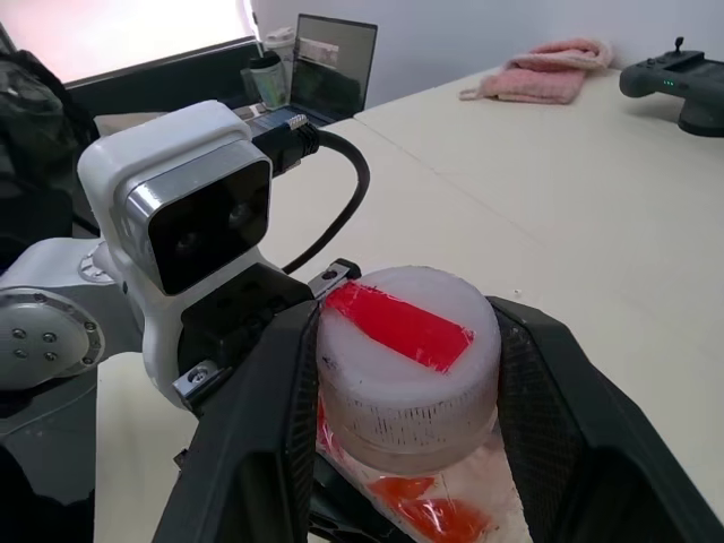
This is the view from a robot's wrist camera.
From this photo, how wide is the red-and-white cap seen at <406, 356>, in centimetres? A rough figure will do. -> Just about 3 centimetres.
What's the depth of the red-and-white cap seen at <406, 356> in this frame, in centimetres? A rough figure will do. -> That's 8 centimetres.
